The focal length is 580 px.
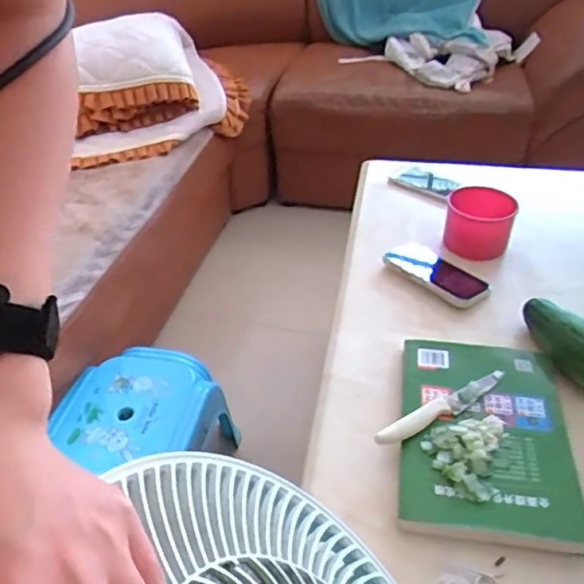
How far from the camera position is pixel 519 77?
4.522 ft

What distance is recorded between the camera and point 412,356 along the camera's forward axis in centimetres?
66.9

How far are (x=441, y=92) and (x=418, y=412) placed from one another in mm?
1037

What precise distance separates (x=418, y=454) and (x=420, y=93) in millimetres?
1158

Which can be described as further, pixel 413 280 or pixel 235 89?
pixel 235 89

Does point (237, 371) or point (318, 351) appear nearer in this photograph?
point (318, 351)

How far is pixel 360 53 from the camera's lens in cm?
170.7

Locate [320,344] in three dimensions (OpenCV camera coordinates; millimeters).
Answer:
(68, 125, 1387)

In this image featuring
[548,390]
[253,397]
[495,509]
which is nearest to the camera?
[495,509]

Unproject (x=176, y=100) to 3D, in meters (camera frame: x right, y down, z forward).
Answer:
(-0.264, -0.437, 1.319)

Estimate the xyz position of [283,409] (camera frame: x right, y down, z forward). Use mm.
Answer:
(-21, 294, 1447)

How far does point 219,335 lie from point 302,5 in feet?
3.354

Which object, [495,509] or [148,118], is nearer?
[495,509]

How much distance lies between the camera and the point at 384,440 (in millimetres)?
564

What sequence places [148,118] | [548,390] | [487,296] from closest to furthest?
[548,390]
[487,296]
[148,118]

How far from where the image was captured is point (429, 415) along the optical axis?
58.6 cm

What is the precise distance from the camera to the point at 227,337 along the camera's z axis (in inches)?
63.47

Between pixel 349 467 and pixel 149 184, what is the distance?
0.821 meters

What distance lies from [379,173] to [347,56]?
0.814 m

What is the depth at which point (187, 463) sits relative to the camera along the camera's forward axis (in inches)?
13.33

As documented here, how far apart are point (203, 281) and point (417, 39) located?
0.886m

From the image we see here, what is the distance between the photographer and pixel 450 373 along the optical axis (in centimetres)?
63.4

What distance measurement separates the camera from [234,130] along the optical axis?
1462mm
